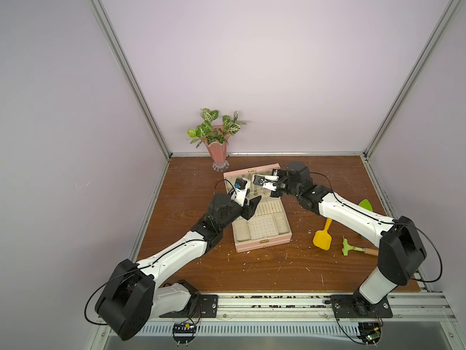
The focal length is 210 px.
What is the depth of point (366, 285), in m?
0.62
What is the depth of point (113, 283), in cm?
43.0
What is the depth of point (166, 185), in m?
1.11
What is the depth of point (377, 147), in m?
1.19
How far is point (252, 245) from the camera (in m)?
0.84
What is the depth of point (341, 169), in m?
1.17
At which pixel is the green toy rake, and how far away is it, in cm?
(346, 247), 88.8 cm
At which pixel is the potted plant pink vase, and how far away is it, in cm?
(215, 138), 103.4 cm
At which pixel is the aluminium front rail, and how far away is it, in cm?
(236, 305), 76.9 cm
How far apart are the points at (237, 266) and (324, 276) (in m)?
0.34
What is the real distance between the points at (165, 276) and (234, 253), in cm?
42.0
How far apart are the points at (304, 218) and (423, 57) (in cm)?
80.3
